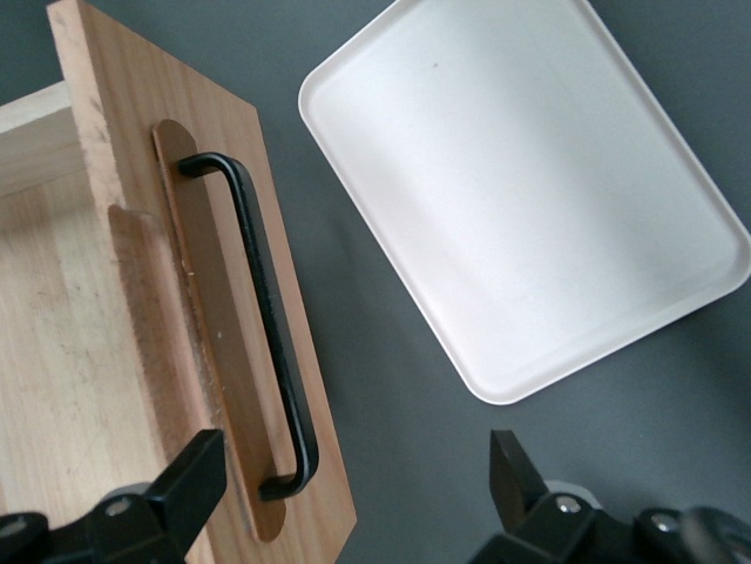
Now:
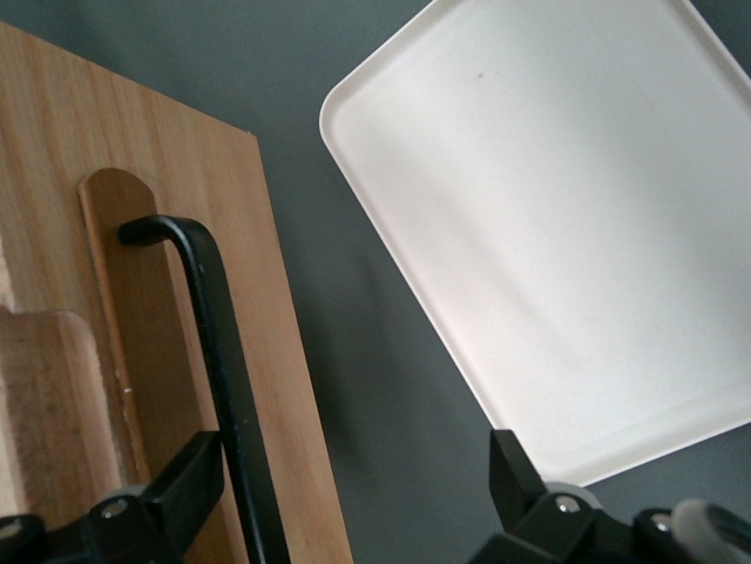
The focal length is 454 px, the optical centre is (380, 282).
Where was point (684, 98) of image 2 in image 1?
[593, 85]
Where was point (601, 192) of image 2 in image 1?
[532, 160]
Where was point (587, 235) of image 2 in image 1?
[521, 195]
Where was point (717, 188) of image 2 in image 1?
[618, 156]
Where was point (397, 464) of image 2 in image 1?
[368, 396]
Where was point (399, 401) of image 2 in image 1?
[370, 341]
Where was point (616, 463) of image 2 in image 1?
[546, 379]
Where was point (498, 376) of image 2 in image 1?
[452, 314]
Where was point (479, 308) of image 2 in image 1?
[436, 258]
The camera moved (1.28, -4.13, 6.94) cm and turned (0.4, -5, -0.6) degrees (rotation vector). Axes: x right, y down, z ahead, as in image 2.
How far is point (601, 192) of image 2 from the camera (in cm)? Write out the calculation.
In image 1: (532, 160)
Lens distortion: small
With the camera's turn undone = (532, 160) rotated by (-0.4, 5, 0.6) degrees = (578, 161)
Disparity in y = 161 - 192 = -31 px
Pixels from centre = 161 - 282 = -121 px
Depth = (focal length * move down - pixels from centre * move ahead) / disparity = (454 * (-4.13) - (-121) * 6.94) / (-31) = (-1875.02 - (-839.74)) / (-31) = -1035.28 / (-31) = 33.4 cm
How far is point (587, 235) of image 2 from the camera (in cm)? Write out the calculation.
In image 1: (521, 195)
Lens distortion: small
With the camera's turn undone = (521, 195) rotated by (-0.4, 5, 0.6) degrees = (566, 197)
Disparity in y = 197 - 235 = -38 px
Pixels from centre = 197 - 282 = -85 px
Depth = (focal length * move down - pixels from centre * move ahead) / disparity = (454 * (-4.13) - (-85) * 6.94) / (-38) = (-1875.02 - (-589.9)) / (-38) = -1285.12 / (-38) = 33.8 cm
